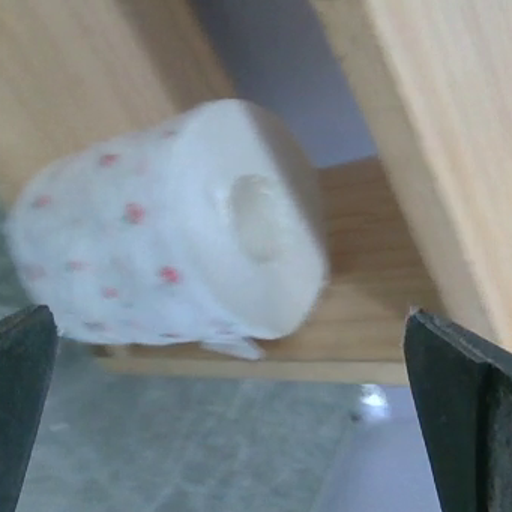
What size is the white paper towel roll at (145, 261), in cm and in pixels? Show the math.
True size ≈ 15.1 cm
Edges: (39, 302), (320, 196)
Size in the image = √((320 - 39)² + (302 - 196)²) = 300 px
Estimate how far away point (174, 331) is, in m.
0.28
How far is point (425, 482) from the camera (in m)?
0.59
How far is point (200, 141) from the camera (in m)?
0.24
